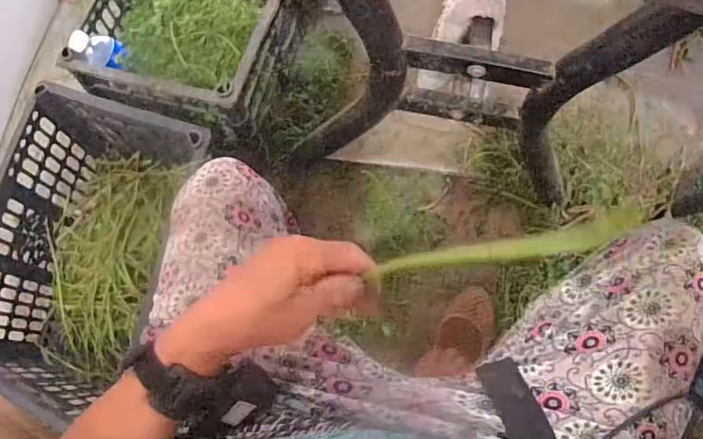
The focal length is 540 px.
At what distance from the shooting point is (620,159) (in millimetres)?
1007

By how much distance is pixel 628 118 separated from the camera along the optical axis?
1.048m

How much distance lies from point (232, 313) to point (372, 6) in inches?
13.76

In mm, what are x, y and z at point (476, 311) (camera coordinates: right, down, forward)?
(214, 165, 923)

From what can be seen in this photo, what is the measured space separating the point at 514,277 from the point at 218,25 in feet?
2.195

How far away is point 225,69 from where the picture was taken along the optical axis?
0.795m

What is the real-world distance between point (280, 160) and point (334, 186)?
0.368 ft

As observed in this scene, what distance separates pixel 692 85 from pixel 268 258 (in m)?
1.182

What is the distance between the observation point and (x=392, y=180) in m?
1.005

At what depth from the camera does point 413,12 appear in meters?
1.175

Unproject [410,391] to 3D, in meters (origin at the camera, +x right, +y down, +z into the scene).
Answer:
(0.042, 0.133, 0.400)

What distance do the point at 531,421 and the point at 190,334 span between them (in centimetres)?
24.7

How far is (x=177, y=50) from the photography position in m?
0.782

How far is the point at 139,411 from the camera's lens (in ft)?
0.993

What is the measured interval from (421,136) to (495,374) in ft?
2.094

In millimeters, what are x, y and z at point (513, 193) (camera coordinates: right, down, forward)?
(300, -45, 977)

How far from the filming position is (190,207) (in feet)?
1.666

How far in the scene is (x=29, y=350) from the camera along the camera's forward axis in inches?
33.76
